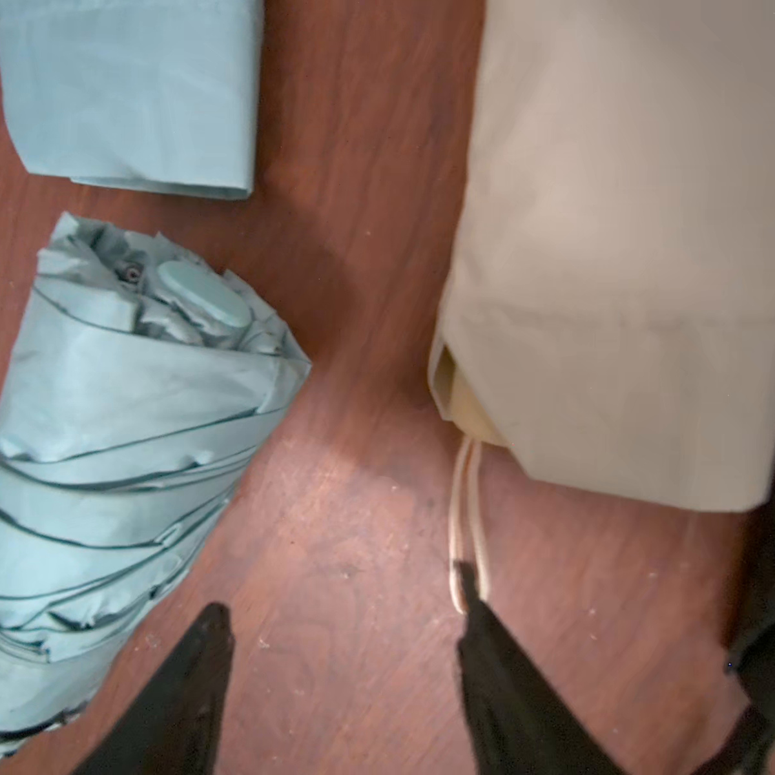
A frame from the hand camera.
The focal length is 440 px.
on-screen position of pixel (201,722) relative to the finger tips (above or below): Below
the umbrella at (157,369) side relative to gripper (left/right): Left
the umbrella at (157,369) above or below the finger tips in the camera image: Above
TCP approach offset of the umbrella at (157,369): 0.013 metres
